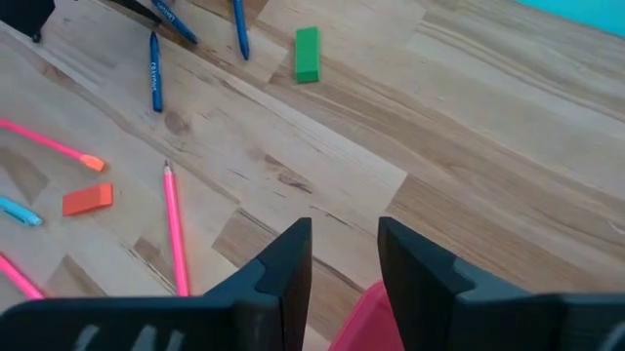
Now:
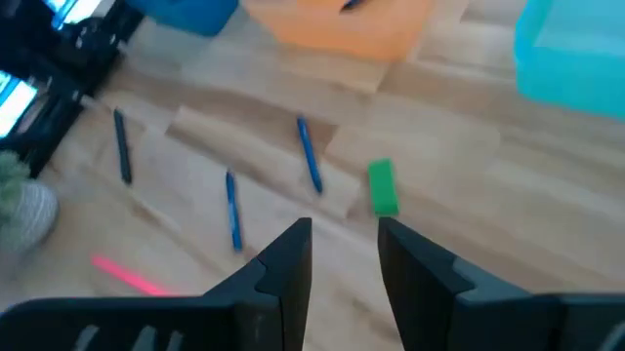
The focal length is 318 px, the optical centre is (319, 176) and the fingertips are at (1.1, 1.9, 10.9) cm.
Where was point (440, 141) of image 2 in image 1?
[367, 14]
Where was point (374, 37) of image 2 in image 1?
out of view
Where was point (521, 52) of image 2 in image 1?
out of view
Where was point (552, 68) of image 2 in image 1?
out of view
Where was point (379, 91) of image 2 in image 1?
out of view
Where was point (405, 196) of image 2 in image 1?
[327, 64]
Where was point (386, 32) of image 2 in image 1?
out of view
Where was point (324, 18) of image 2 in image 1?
out of view
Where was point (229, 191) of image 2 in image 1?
[152, 52]
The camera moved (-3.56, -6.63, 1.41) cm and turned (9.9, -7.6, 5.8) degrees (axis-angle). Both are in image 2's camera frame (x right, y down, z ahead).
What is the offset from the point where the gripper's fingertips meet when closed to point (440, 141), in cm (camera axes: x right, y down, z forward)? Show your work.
In image 1: (367, 14)
Lens distortion: small
Corrected for the turn = (367, 14) rotated by (-9.9, 7.6, -5.8) degrees = (393, 69)
Disparity in y = 69 − 141 = -72 px
Pixels from centre = 69 − 176 = -107 px
Depth = (focal length × move down − pixels from centre × move ahead) ÷ disparity = (318 × (-6.63) − (-107) × 1.41) ÷ (-72) = (-2108.34 − (-150.87)) ÷ (-72) = -1957.47 ÷ (-72) = 27.2 cm
Right of the camera ≈ 10.5 cm
Down from the camera ≈ -2.9 cm
Offset = (right, down, depth) − fingertips = (10.5, -2.9, 27.2) − (1.1, 1.9, 10.9) = (9.4, -4.8, 16.3) cm
Between the fingers? no
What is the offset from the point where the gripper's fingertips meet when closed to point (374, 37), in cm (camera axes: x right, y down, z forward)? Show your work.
In image 1: out of view, so can't triangulate
Depth by eye ≈ 29.3 cm
Right of the camera = (x − centre x) × depth ÷ focal length = (374 − 319) × 29.3 ÷ 318 = 5.1 cm
Down from the camera = (y − centre y) × depth ÷ focal length = (37 − 176) × 29.3 ÷ 318 = -12.8 cm
Offset = (right, down, depth) − fingertips = (5.1, -12.8, 29.3) − (1.1, 1.9, 10.9) = (4.0, -14.7, 18.4) cm
Between the fingers? no
